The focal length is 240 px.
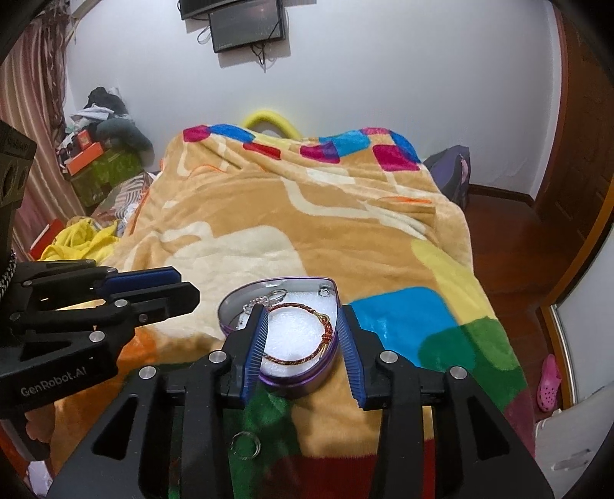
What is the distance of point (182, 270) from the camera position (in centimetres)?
26.4

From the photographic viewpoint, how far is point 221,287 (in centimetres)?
24.4

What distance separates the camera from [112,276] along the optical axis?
11.0 centimetres

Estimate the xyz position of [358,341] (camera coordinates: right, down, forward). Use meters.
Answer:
(0.024, 0.035, 0.088)

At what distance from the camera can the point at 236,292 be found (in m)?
0.198

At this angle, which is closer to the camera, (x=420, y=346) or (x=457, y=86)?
(x=420, y=346)

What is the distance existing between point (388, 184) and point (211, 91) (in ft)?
4.132

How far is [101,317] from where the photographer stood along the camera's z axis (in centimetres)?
7.0

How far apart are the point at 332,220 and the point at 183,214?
226 millimetres

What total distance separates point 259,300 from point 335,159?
54.1cm

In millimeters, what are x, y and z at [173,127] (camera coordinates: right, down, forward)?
(-854, -862, 1286)

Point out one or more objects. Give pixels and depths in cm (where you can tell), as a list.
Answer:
- purple heart-shaped tin (307, 377): 13.7 cm
- red-and-gold braided bracelet (302, 359)
- pink shoe (549, 380)
- loose silver ring (245, 445)

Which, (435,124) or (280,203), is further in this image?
(435,124)

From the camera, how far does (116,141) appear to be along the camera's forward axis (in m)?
1.129

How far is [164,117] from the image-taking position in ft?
4.034

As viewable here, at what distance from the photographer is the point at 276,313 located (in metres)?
0.191

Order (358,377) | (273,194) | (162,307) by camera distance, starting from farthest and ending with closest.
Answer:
(273,194) > (162,307) > (358,377)

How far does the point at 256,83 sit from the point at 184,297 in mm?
1386
